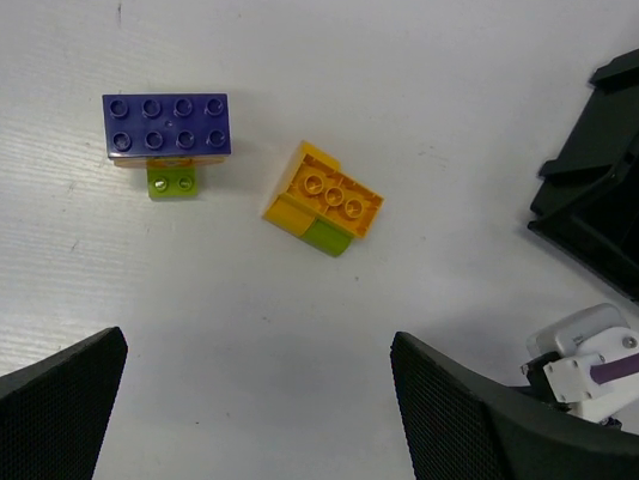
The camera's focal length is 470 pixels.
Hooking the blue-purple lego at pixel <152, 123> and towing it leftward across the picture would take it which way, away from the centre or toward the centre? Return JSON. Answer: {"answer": "away from the centre"}
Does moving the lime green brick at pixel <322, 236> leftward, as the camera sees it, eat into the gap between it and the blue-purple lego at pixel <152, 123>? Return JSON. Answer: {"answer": "yes"}
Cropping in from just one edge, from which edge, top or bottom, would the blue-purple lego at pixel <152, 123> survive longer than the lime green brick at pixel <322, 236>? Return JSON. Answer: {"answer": "bottom"}
